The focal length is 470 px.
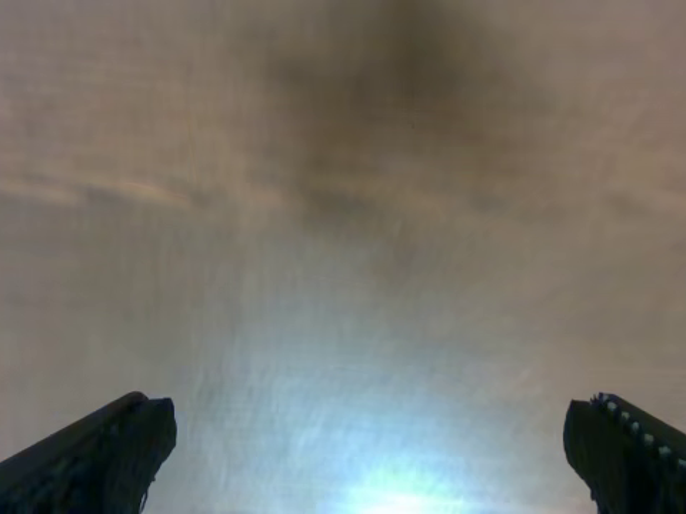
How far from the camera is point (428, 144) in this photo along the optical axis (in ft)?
0.884

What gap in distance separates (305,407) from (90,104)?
21.4 centimetres

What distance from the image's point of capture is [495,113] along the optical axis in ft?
0.882

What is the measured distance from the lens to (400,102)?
0.271 m

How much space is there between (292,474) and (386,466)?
54 mm

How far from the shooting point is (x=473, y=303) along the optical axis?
266 mm

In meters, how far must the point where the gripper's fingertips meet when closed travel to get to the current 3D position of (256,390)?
0.187

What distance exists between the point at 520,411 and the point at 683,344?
0.348 feet

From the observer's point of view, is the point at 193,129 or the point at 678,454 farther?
the point at 193,129

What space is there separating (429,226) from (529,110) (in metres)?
0.092

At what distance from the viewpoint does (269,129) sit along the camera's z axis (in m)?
0.273

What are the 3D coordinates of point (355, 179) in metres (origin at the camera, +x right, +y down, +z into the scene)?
(0.007, -0.045, 0.270)

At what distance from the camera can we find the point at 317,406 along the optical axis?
0.877ft

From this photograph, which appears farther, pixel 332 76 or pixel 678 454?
pixel 332 76

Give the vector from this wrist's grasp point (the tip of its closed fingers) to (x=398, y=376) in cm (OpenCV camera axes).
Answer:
(2.6, 3.5, 17.1)

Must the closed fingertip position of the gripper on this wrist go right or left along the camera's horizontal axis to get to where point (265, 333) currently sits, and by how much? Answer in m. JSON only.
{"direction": "left", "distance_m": 0.050}

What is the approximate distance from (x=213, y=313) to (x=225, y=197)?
6.7cm

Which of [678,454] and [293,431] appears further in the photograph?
[293,431]

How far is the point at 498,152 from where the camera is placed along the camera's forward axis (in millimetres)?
268

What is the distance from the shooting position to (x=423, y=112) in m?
0.270

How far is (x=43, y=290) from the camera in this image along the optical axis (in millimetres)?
275

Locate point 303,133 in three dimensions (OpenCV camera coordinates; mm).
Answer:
(-22, -72, 272)

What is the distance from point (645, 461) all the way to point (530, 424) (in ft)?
0.670

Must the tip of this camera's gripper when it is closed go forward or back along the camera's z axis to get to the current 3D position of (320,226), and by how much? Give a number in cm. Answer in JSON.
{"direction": "forward", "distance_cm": 17.5}

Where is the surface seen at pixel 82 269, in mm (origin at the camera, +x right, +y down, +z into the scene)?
(-149, 7, 274)
